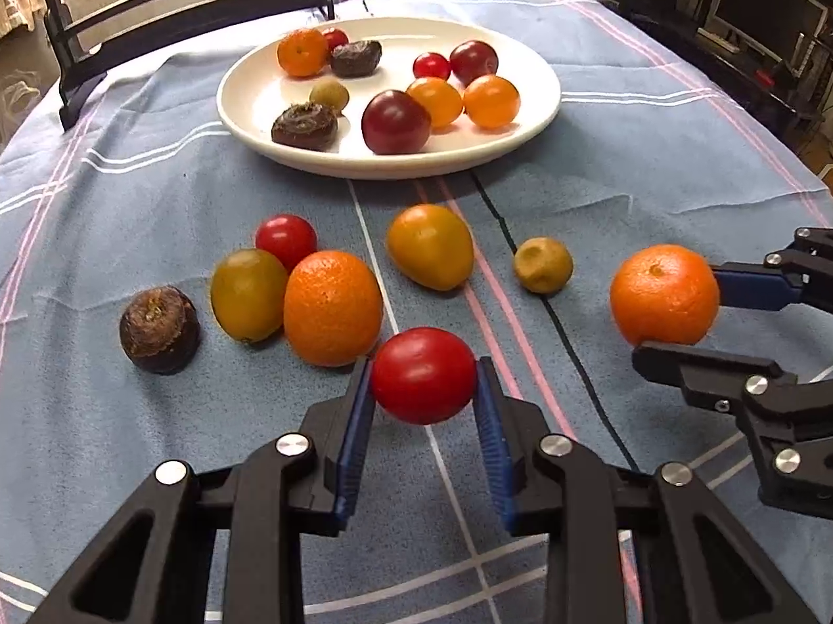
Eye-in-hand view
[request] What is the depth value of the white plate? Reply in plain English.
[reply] Maybe 27.8 cm.
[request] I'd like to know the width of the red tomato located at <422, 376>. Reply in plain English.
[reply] Around 2.9 cm, I'd say.
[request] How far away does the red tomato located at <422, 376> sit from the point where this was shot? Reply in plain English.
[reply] Its depth is about 10.4 cm.
